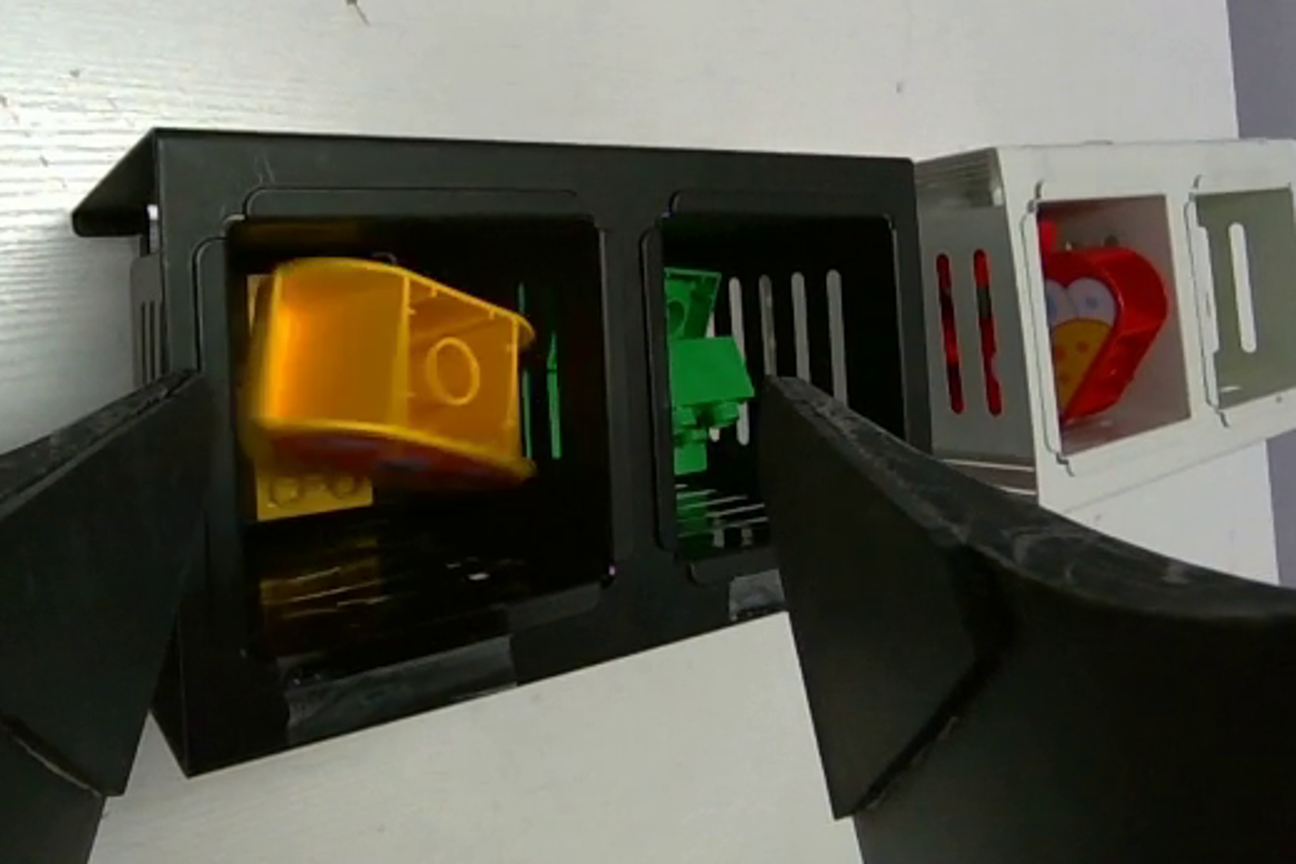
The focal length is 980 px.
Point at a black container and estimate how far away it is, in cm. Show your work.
Position in the image: (328, 625)
Endpoints: (484, 142), (571, 667)
Size in the image = √((571 - 484)² + (667 - 142)²) = 532 px
True size ≈ 10.5 cm
Distance from the camera = focal length × true size / size in the image = 980 × 10.5 / 532 = 19.3 cm
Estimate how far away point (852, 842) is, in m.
0.107
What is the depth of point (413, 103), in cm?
32.6
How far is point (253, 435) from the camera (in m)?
0.177
